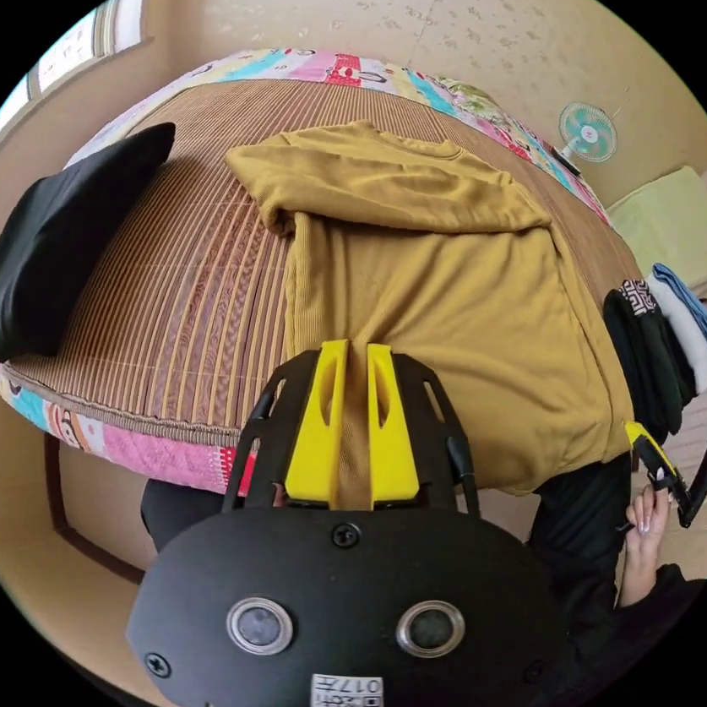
Distance, point (x=308, y=293) to point (x=378, y=223)? Use inches. 4.5 in
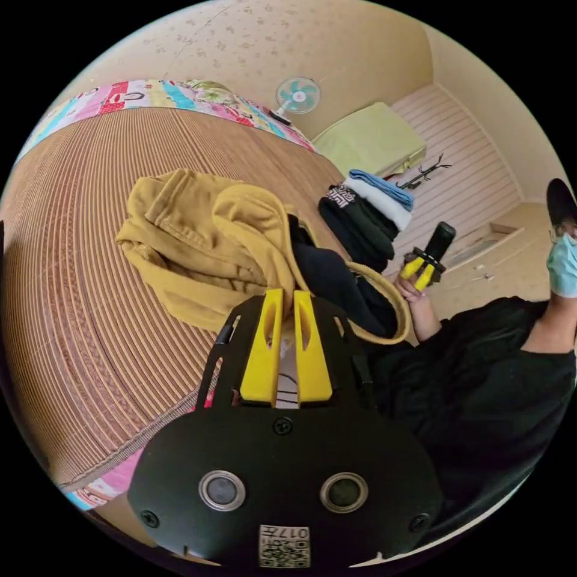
Distance, point (x=158, y=388) to point (x=217, y=154)? Use inches. 21.6 in
